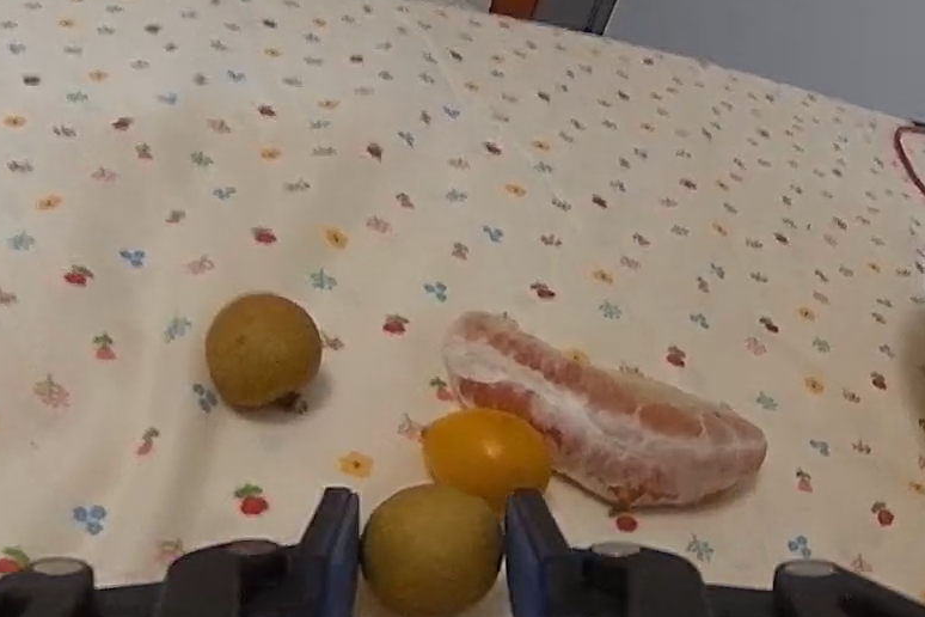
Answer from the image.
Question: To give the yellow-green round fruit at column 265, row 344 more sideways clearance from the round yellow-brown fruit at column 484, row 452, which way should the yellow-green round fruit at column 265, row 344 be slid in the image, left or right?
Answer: left

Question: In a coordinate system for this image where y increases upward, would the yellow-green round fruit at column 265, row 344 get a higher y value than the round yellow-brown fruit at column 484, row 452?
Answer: yes

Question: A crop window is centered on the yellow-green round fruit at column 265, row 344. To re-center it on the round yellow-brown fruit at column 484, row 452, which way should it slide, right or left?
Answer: right

